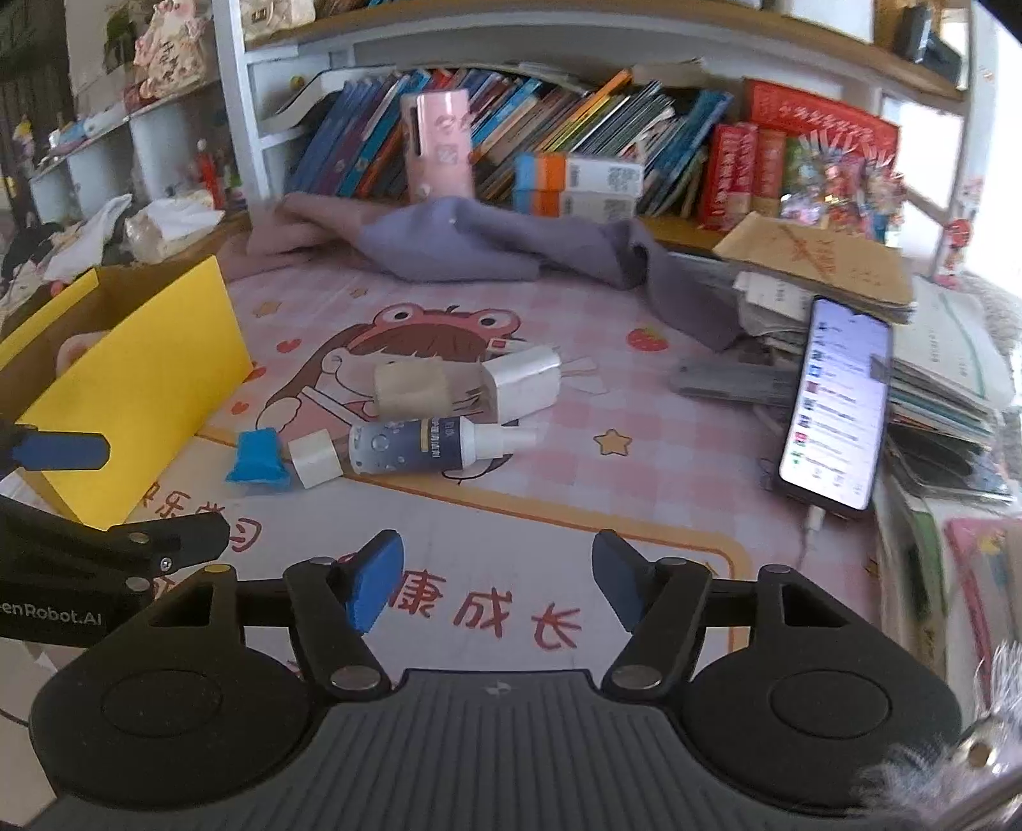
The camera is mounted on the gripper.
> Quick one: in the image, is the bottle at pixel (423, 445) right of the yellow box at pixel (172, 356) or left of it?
right
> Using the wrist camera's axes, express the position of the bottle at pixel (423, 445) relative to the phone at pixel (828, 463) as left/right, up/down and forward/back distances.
left 25.8 centimetres; up 1.2 centimetres; forward 2.9 centimetres
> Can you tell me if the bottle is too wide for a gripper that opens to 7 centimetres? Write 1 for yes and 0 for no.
0
